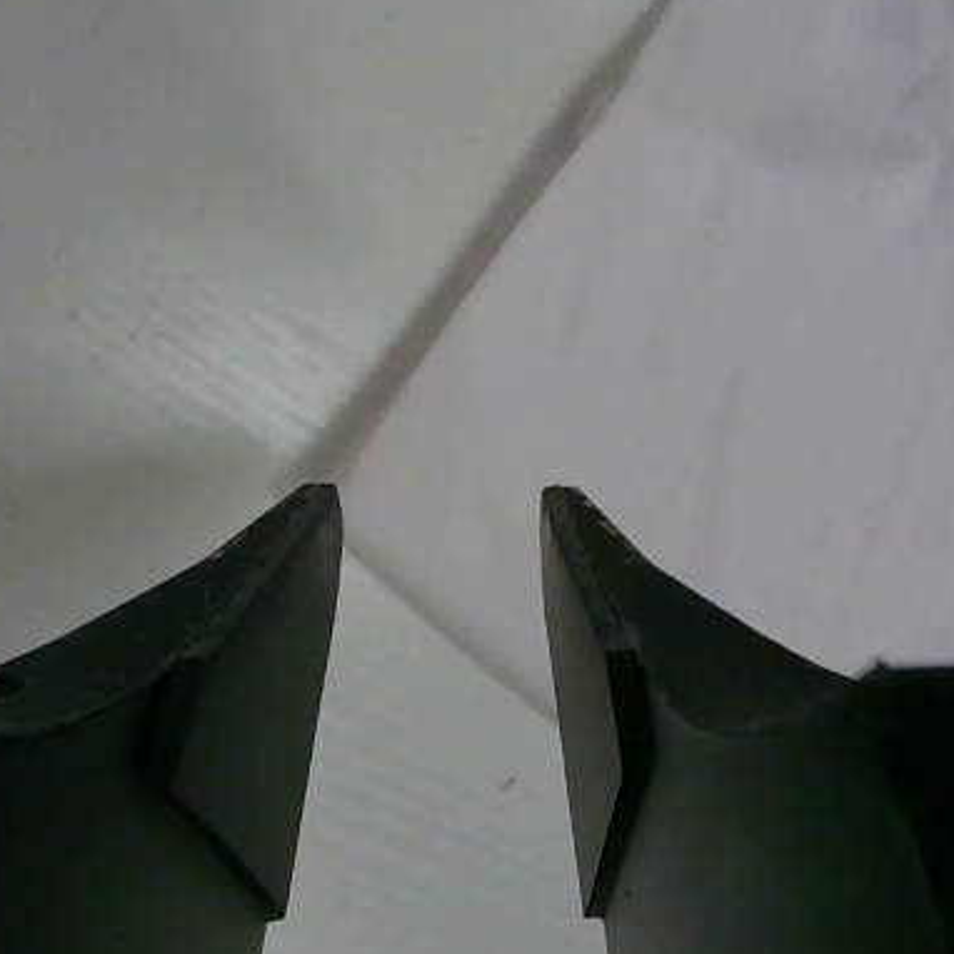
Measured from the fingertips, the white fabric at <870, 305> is 0.196m away.
